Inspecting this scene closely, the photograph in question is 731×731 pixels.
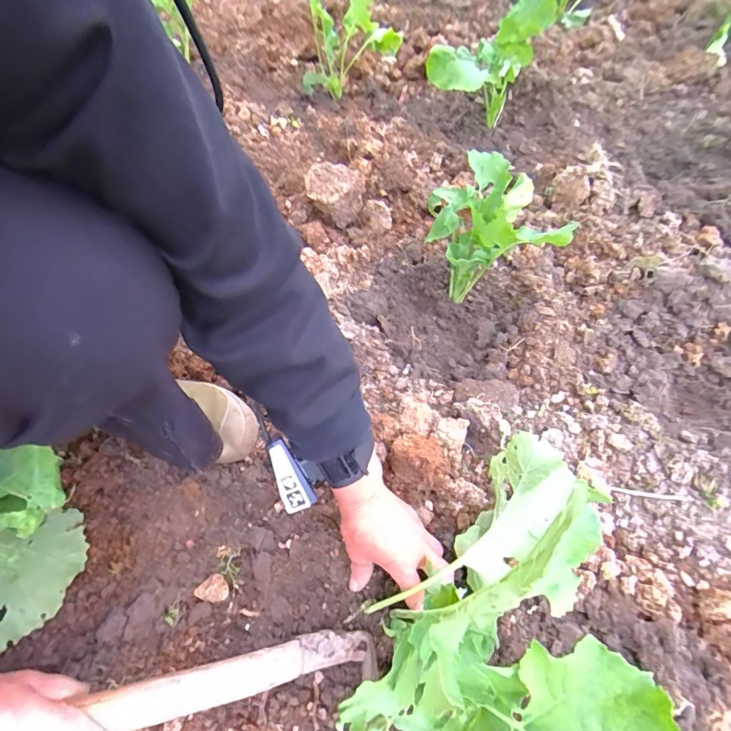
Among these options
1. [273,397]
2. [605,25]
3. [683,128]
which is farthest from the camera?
[605,25]

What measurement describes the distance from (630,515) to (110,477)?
0.604 m

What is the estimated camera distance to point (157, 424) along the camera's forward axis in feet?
1.079

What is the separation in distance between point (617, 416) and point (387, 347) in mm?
304

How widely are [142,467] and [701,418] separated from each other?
2.305ft

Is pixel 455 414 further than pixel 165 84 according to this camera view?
Yes

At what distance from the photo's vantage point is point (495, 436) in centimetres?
45.0

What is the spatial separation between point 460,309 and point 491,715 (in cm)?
48.7

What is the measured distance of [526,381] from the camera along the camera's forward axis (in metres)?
0.524

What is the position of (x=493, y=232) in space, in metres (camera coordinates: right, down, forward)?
(0.159, -0.165, 0.504)

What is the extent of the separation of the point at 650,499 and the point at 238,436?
0.473 metres

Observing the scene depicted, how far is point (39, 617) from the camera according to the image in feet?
1.322

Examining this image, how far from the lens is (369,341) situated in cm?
60.0

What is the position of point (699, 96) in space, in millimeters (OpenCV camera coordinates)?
(679, -545, 825)

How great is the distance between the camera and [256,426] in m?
0.501

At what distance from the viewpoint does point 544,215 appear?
2.222 feet

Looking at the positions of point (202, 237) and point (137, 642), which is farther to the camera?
point (137, 642)

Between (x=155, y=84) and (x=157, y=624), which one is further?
(x=157, y=624)

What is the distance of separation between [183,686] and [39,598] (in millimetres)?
202

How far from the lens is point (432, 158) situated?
2.548ft

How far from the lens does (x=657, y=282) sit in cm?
57.5

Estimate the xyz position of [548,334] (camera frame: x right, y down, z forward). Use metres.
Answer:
(0.250, -0.043, 0.557)

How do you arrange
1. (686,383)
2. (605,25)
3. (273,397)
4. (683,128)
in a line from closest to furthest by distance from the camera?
(273,397) < (686,383) < (683,128) < (605,25)
